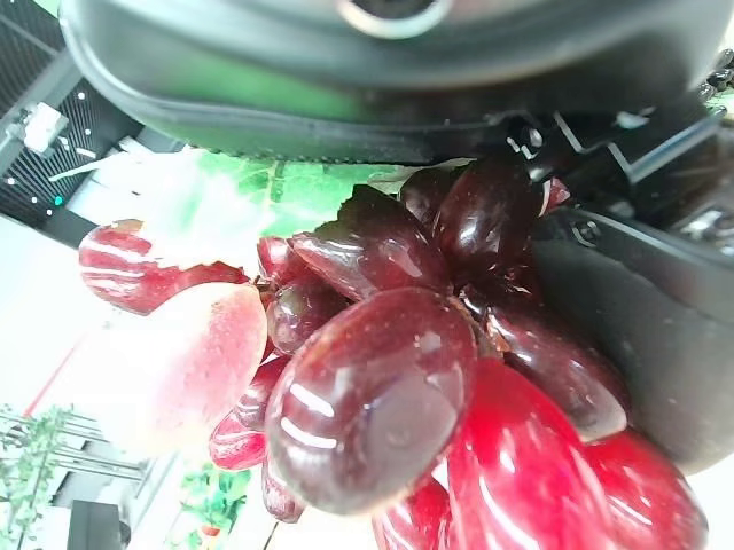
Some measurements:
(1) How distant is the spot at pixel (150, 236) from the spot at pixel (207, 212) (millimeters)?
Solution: 13 mm
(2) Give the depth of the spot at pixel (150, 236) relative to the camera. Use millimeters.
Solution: 71 mm
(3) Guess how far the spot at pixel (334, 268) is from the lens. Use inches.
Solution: 2.6 in
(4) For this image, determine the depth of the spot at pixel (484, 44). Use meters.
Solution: 0.043 m
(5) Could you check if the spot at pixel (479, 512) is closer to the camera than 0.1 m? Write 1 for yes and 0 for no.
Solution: 1
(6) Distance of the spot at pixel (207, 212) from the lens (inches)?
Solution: 2.7 in
